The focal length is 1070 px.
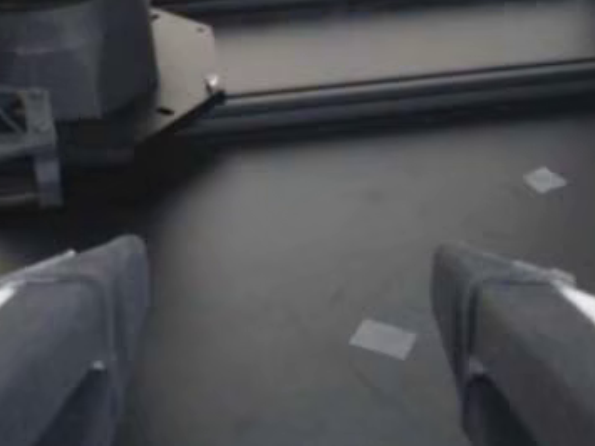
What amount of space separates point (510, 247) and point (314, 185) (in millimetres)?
118

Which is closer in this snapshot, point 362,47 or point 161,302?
point 161,302

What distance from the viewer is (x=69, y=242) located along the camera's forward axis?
562mm

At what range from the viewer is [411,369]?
0.479m

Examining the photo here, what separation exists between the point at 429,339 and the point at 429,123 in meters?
0.203

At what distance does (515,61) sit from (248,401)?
1.185ft

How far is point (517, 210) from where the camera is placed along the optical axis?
584 mm

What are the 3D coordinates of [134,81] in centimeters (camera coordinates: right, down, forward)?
(-9.3, -8.1, 61.6)

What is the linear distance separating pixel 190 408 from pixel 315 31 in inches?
14.94

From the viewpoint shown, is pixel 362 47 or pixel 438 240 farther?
pixel 362 47

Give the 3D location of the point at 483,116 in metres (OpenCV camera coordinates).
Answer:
(0.115, -0.066, 0.666)

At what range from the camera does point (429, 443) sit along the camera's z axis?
442 millimetres

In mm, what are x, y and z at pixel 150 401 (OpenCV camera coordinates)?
(-64, 78, 464)

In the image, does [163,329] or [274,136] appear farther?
[274,136]

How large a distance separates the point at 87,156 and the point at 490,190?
8.84 inches

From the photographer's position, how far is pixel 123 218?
1.899 ft

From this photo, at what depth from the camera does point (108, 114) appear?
60.8 centimetres

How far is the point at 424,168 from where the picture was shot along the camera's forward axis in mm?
618

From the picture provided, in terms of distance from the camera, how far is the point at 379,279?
0.534 meters

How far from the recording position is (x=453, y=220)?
57.5cm

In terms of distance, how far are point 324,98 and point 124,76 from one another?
12.5 centimetres
